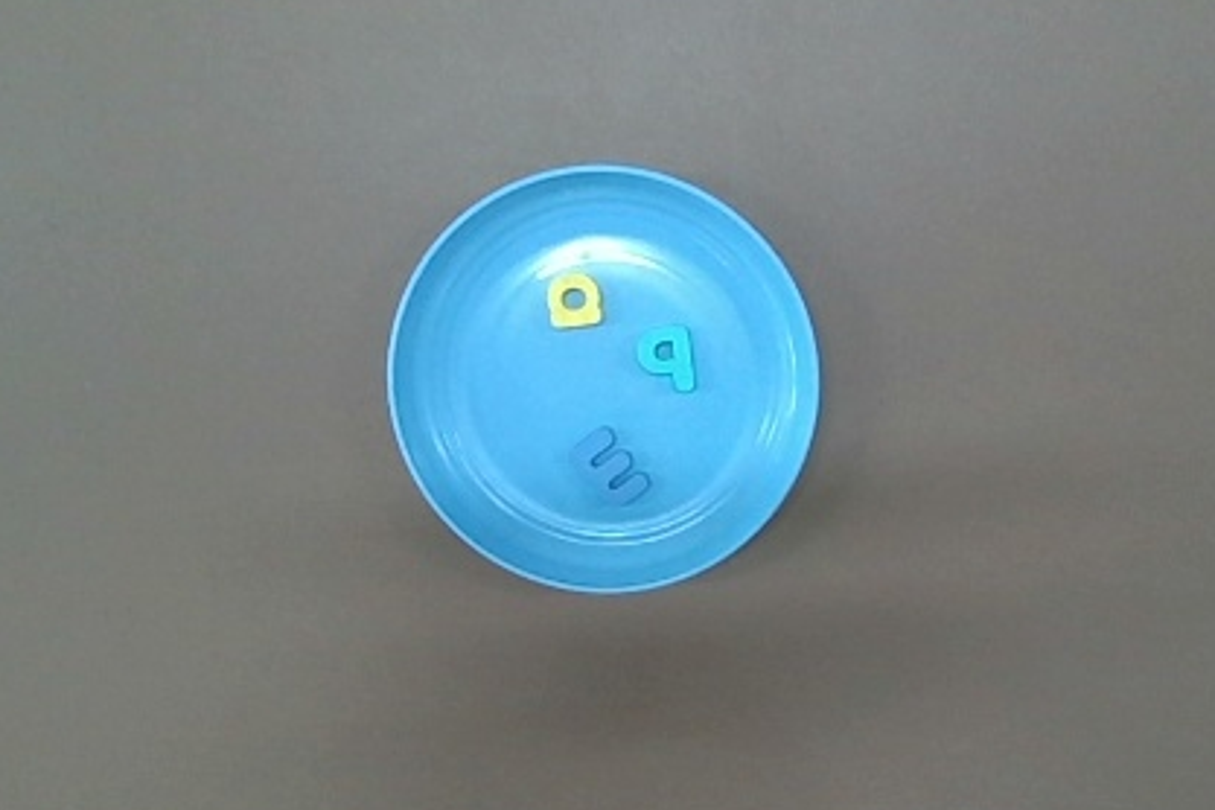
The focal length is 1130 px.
object width the blue plate at x=604, y=362 = 196 millimeters
measured depth of the blue plate at x=604, y=362 = 536 millimeters
